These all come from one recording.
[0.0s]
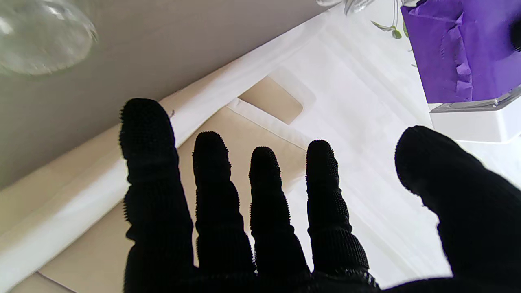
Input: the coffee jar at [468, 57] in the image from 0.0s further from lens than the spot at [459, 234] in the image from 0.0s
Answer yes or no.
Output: Yes
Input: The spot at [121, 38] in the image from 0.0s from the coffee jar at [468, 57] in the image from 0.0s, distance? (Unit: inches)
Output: The segment joining the spot at [121, 38] in the image from 0.0s and the coffee jar at [468, 57] in the image from 0.0s has a length of 12 inches.
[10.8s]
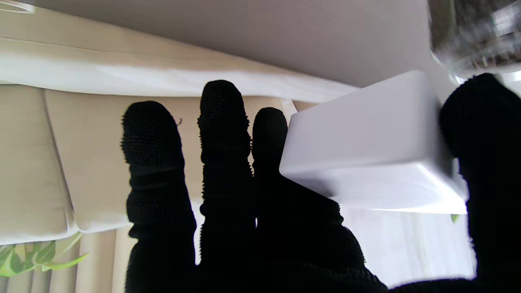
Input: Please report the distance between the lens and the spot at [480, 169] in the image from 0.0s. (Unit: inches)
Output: The z-distance from the camera to the spot at [480, 169] in the image from 0.0s is 2 inches.
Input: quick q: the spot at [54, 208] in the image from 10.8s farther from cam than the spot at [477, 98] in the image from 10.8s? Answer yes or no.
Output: Yes
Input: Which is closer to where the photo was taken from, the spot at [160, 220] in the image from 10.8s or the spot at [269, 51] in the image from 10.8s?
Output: Measured from the camera, the closer of the spot at [160, 220] in the image from 10.8s and the spot at [269, 51] in the image from 10.8s is the spot at [160, 220] in the image from 10.8s.
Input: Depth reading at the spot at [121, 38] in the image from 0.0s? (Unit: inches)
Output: The camera sees the spot at [121, 38] in the image from 0.0s at a depth of 9 inches.
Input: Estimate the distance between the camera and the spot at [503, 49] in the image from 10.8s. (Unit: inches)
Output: The estimated depth of the spot at [503, 49] in the image from 10.8s from the camera is 7 inches.
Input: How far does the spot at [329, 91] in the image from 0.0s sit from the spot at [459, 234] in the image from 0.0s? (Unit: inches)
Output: The straight-line distance between the spot at [459, 234] in the image from 0.0s and the spot at [329, 91] in the image from 0.0s is 20 inches.
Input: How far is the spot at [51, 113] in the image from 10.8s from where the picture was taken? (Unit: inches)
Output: The spot at [51, 113] in the image from 10.8s sits 13 inches from the camera.
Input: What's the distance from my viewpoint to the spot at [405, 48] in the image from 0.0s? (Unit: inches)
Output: The spot at [405, 48] in the image from 0.0s appears at a camera distance of 27 inches.
